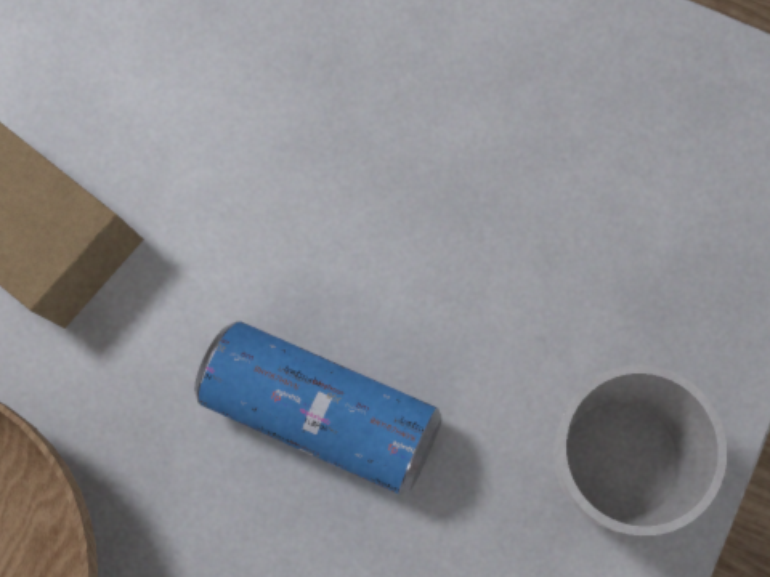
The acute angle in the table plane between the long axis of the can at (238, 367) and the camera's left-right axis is 25°.
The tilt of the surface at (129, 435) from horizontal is 0°.
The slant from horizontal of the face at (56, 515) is 34°.
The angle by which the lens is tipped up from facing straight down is 14°.
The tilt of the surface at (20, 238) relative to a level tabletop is 0°.
